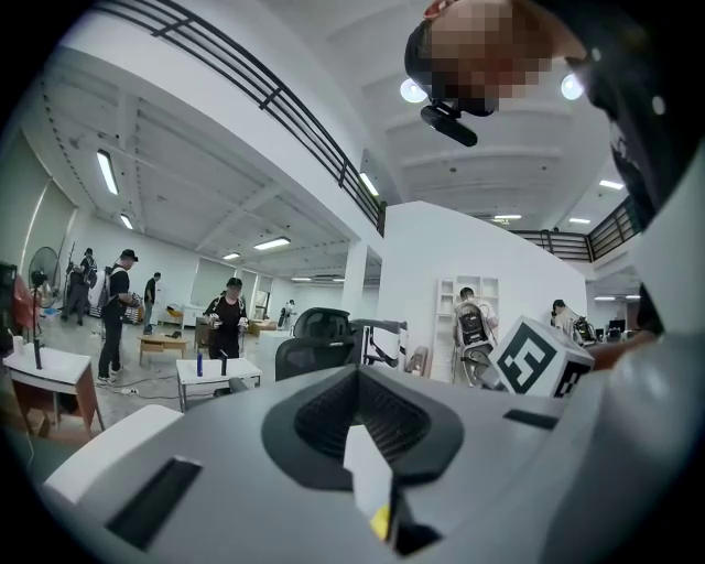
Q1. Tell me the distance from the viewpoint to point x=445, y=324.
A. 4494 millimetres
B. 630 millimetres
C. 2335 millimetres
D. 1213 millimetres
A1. C

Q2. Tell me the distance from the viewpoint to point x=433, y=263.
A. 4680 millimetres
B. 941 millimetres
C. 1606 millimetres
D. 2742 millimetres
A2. D

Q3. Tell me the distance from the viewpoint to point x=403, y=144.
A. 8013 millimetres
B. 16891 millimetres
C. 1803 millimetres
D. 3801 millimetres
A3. D

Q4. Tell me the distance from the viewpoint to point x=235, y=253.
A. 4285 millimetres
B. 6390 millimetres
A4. A

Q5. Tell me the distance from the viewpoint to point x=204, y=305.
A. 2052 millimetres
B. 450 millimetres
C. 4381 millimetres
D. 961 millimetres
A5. C

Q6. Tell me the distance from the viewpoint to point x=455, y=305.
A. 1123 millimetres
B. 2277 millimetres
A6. B

